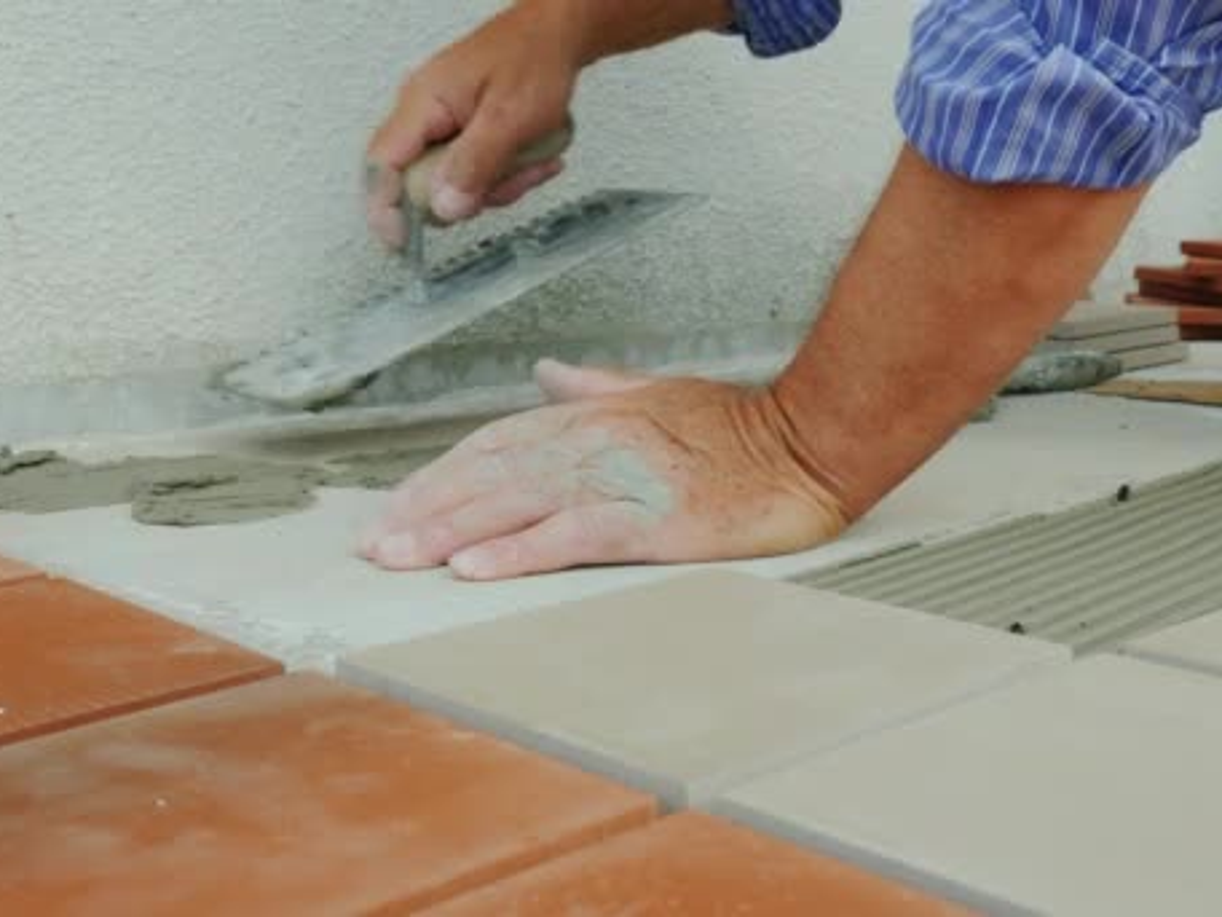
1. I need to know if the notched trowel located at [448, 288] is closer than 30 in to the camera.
No.
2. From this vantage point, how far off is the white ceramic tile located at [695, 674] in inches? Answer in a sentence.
It's about 32.0 in away.
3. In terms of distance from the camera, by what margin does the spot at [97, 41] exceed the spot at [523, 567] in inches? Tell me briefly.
9.0 in, approximately.
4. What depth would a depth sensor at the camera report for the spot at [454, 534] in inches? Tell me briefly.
37.8 in from the camera.
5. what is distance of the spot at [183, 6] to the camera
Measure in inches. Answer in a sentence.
It's about 47.7 in away.
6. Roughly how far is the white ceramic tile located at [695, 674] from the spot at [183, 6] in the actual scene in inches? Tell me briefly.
Estimated: 22.2 in.
